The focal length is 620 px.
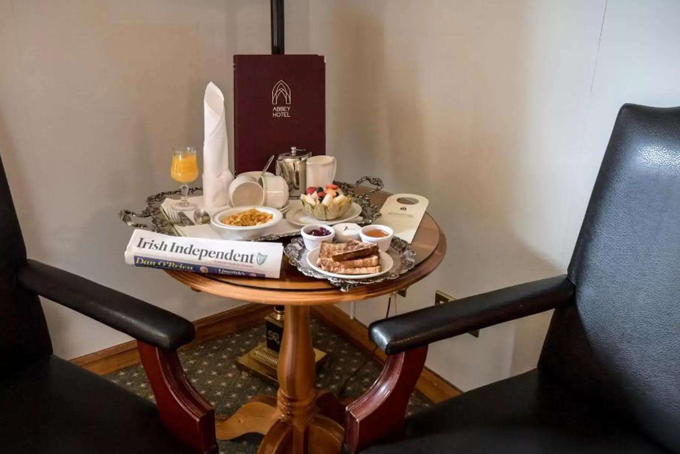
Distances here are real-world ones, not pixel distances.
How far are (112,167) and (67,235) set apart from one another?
0.81 feet

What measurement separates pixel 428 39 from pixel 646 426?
43.0 inches

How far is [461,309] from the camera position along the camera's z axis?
1187 millimetres

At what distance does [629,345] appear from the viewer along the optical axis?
1191 millimetres

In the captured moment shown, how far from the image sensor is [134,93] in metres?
1.82

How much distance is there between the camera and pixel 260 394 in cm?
190

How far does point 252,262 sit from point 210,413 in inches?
11.1

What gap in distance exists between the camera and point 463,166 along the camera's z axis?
1.75m

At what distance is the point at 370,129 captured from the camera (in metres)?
2.03

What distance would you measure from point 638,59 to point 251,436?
1360 millimetres

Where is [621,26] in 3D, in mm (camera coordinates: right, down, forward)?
(578, -416, 1338)

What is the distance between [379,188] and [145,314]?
78cm

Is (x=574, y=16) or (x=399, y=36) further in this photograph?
(x=399, y=36)

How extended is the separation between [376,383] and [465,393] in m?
0.21

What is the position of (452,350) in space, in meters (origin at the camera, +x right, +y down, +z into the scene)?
(0.33, 0.37, 1.92)

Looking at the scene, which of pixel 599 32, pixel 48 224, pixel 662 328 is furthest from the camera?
pixel 48 224

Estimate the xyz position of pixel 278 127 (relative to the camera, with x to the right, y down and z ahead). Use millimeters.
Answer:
(-162, -258, 1594)

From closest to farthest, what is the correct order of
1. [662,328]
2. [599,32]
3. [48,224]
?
[662,328] → [599,32] → [48,224]

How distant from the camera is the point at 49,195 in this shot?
1.76 m

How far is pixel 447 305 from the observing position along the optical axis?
1197 millimetres

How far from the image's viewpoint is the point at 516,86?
156 cm

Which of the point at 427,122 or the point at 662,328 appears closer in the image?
the point at 662,328

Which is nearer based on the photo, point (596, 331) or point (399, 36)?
point (596, 331)
